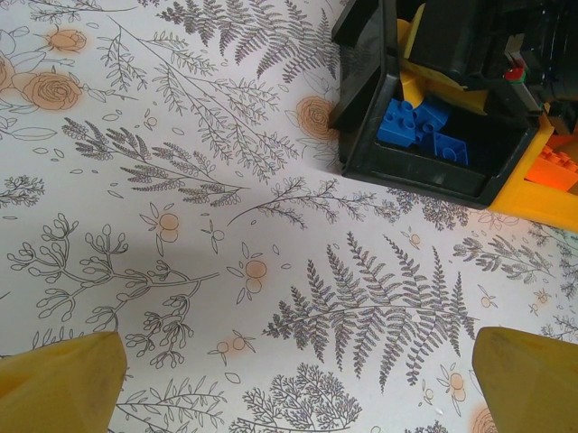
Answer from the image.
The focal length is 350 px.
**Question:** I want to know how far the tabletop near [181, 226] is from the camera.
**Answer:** 206 millimetres

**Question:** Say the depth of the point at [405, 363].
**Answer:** 225 millimetres

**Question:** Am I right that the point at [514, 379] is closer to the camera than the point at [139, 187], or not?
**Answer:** yep

